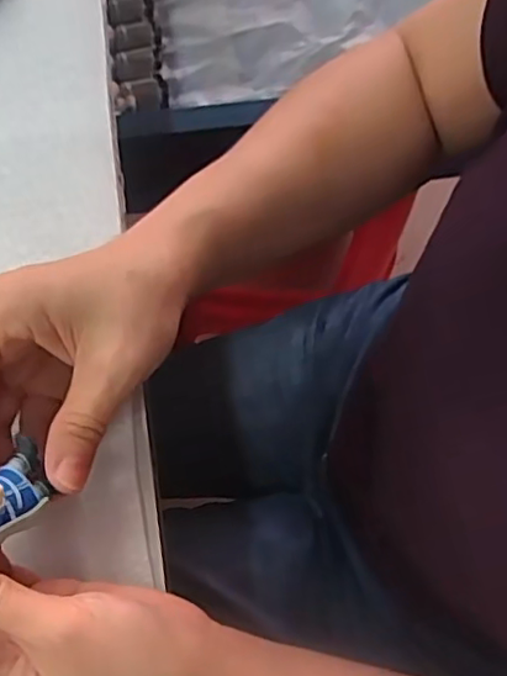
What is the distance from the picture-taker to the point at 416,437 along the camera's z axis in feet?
1.199

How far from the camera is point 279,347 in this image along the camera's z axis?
1.808 ft

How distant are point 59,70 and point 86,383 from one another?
181mm

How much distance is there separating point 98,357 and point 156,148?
0.316m

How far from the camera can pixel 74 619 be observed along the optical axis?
0.216 metres

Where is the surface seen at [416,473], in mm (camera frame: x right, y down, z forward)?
(85, 74, 366)

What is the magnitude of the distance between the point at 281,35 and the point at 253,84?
5.1 cm

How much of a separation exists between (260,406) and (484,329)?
24.7 centimetres

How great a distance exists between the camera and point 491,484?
0.297m

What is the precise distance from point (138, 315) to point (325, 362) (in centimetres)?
27.6

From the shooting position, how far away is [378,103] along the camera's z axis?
37.5cm

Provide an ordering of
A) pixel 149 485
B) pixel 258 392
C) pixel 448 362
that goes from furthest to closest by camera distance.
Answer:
pixel 258 392 > pixel 448 362 > pixel 149 485

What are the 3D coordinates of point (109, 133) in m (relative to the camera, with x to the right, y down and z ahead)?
(-0.071, -0.094, 0.349)

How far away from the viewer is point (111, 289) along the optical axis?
0.262 meters

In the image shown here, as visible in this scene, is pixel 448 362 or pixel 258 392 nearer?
pixel 448 362

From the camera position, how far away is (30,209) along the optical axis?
1.105 feet

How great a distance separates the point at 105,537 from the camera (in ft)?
0.926

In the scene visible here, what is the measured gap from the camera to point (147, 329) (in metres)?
0.262

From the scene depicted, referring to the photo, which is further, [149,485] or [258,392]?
[258,392]

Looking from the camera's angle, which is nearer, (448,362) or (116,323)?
(116,323)

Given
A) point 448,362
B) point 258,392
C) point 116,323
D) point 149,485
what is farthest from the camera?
point 258,392

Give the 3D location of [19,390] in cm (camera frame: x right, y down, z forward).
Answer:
(-9.7, 2.3, 27.9)

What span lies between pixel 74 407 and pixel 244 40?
1.588 ft
